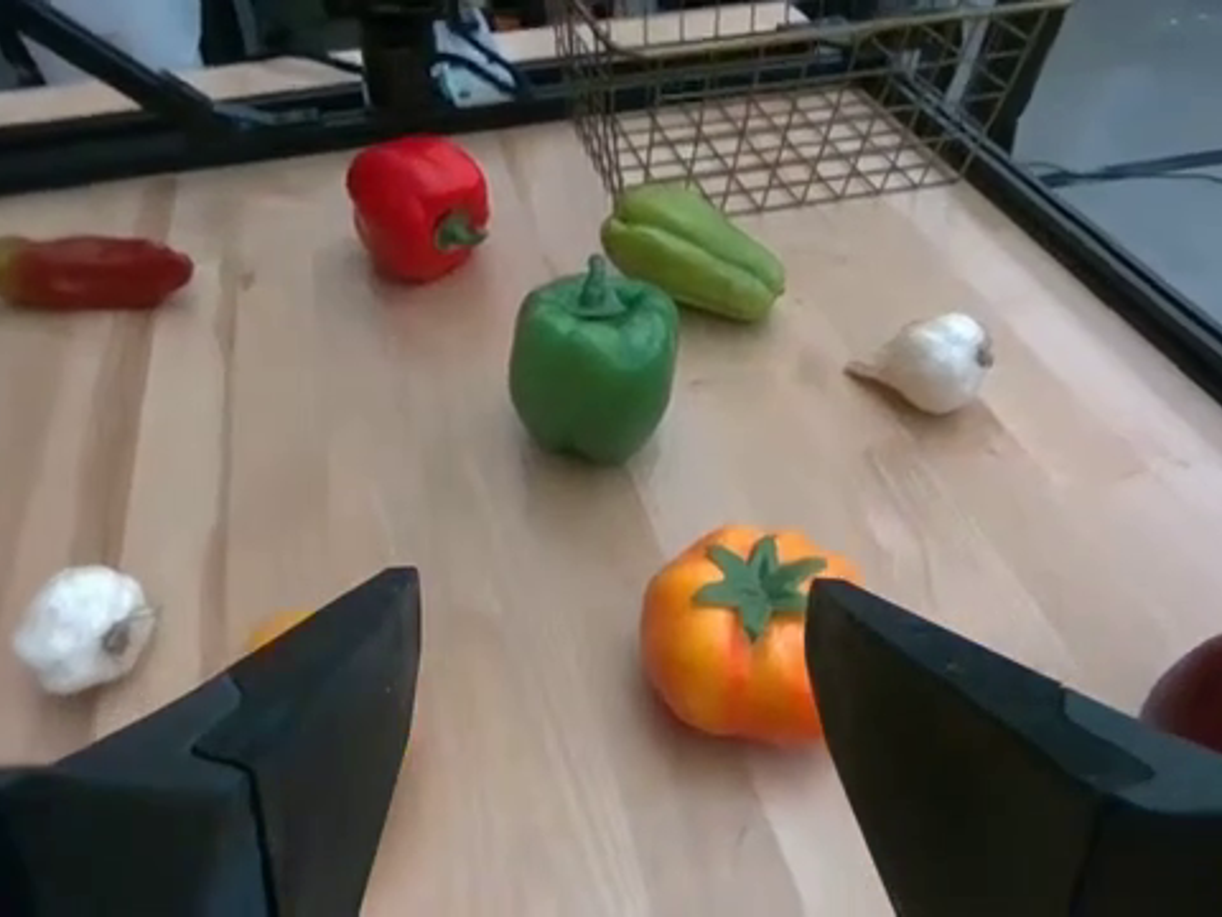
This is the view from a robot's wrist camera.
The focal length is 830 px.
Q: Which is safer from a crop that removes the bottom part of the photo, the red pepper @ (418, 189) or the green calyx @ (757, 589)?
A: the red pepper
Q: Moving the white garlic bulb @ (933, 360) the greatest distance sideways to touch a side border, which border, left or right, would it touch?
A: left
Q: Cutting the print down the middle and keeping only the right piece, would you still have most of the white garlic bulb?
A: yes
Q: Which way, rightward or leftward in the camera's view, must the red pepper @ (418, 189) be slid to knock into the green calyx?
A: rightward
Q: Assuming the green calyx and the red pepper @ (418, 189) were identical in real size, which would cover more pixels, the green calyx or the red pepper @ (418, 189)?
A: the green calyx
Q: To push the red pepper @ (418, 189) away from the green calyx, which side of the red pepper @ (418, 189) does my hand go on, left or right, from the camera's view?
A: right
